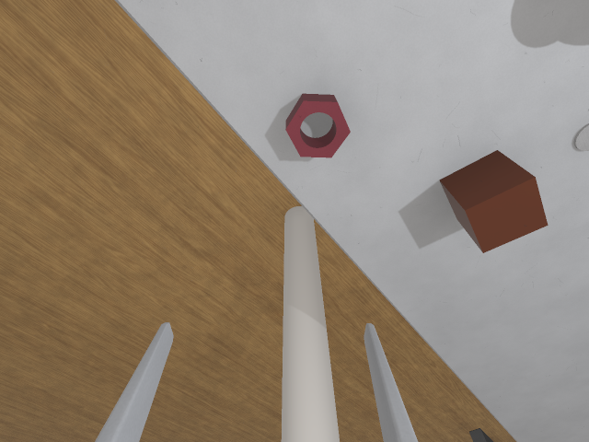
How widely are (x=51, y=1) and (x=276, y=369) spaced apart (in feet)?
4.77

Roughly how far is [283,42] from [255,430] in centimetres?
206.8

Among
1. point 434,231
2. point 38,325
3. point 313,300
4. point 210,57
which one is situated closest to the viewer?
point 210,57

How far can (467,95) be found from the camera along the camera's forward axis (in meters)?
0.19

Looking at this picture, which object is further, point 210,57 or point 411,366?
point 411,366

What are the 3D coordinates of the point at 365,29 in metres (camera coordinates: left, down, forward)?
(-0.038, -0.101, 0.171)

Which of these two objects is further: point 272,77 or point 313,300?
point 313,300

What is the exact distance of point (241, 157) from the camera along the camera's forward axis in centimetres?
90.0

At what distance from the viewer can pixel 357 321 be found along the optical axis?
51.15 inches

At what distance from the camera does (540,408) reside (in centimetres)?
40.2

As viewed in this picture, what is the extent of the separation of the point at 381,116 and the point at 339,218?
7.7cm

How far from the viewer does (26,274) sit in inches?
44.46

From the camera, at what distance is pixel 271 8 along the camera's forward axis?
6.52 inches

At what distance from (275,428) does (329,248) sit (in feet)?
4.23

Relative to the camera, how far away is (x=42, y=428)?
5.744ft

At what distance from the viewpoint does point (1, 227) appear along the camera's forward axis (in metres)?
1.02

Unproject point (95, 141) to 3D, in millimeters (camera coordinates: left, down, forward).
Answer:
(531, -212, 867)
